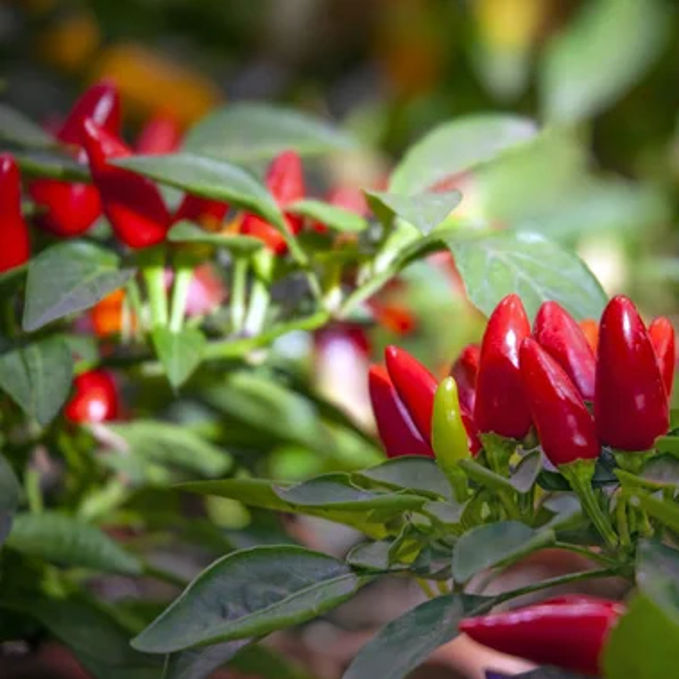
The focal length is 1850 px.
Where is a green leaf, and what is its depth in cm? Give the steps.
Position in the image: (249, 597)
Opposite edges: (131, 640), (348, 567)
Size in the image = sqrt((348 - 131)^2 + (640 - 567)^2) = 229 px
Physical size: about 4.6 cm
Distance = focal length * physical size / size in the image = 1850 * 4.6 / 229 = 37.2 cm
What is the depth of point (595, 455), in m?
0.37
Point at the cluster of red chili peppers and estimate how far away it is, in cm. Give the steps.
Position in the image: (534, 387)
Opposite edges: (373, 409), (674, 366)
Size in the image = sqrt((674 - 373)^2 + (409 - 366)^2) = 304 px
Physical size: about 6.2 cm
Distance = focal length * physical size / size in the image = 1850 * 6.2 / 304 = 37.7 cm
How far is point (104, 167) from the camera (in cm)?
45.0
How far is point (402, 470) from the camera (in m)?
0.38
